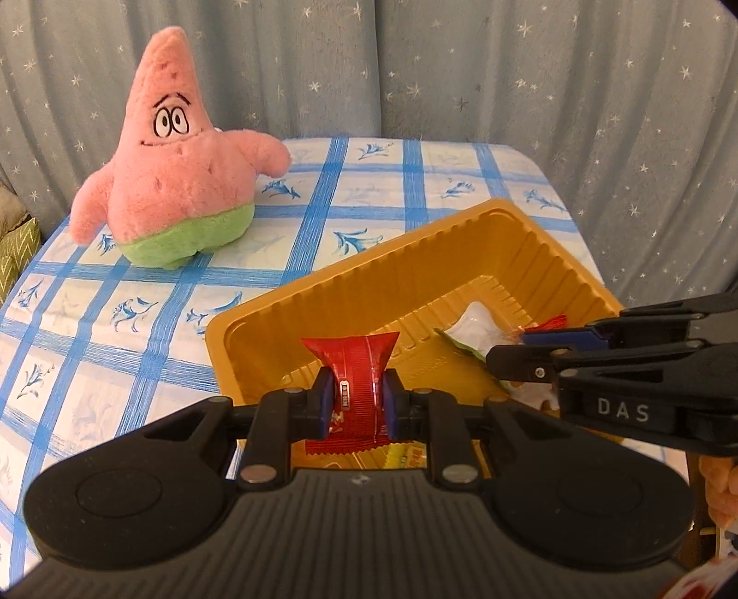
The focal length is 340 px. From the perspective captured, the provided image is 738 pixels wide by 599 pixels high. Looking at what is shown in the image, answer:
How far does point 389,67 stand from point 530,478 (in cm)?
61.9

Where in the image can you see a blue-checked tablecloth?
(138, 323)

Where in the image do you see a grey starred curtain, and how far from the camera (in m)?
(508, 69), 0.450 m

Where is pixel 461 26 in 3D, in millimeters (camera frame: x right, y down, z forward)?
(168, -439, 425)

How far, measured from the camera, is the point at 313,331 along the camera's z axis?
0.253 meters

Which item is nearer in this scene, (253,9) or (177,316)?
(177,316)

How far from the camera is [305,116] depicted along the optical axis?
0.521 m

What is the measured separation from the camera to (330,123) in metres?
0.521

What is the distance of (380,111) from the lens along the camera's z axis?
1.712 feet

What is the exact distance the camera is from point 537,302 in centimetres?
27.2

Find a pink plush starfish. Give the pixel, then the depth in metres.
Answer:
[179,175], 0.260 metres

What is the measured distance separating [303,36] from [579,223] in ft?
2.353

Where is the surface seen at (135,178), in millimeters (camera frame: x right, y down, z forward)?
(-201, -101, 249)

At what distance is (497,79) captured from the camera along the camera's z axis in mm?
465

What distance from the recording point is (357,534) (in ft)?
0.148

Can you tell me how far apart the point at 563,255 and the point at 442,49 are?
44.6cm

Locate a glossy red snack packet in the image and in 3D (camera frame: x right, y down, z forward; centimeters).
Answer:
(357, 373), at (-0.1, 3.6, 14.8)

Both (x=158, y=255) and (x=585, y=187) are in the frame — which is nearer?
(x=158, y=255)

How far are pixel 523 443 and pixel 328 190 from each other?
409mm

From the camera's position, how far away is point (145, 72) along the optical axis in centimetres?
23.1

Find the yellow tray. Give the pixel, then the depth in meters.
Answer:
(322,295), 0.240 meters

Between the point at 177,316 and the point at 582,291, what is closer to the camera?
the point at 582,291
